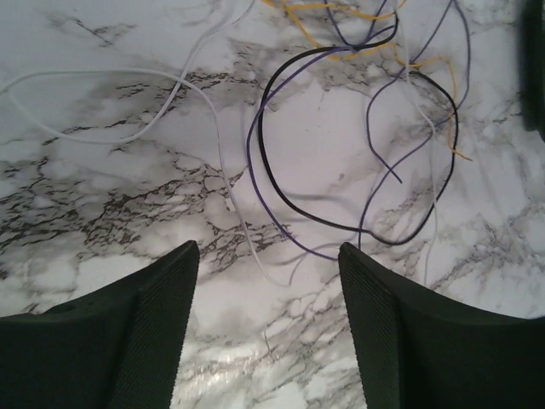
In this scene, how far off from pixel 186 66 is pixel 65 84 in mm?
57

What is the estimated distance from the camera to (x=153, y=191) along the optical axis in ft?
0.55

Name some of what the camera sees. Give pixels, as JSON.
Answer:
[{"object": "wires", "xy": [261, 137]}]

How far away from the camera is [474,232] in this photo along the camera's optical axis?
1.145 ft

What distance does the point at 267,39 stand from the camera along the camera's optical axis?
0.20 m

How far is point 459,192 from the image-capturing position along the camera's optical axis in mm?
326

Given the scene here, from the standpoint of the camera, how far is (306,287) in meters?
0.23

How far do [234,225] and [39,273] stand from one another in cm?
9.6

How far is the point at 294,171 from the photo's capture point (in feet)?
0.71

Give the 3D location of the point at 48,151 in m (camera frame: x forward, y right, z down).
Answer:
(0.143, -0.097, -0.024)

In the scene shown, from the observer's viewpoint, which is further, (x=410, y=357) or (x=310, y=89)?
(x=310, y=89)

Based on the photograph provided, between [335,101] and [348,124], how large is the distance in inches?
0.76

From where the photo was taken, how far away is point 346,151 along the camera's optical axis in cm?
23.9

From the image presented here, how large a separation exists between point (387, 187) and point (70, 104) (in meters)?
0.22

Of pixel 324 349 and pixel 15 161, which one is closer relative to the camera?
pixel 15 161

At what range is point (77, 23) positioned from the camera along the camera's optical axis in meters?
0.14

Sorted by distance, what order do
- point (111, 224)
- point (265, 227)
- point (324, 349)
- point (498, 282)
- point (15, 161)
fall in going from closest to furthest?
point (15, 161)
point (111, 224)
point (265, 227)
point (324, 349)
point (498, 282)

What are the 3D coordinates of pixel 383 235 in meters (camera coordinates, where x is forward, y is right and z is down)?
(0.269, 0.090, 0.024)
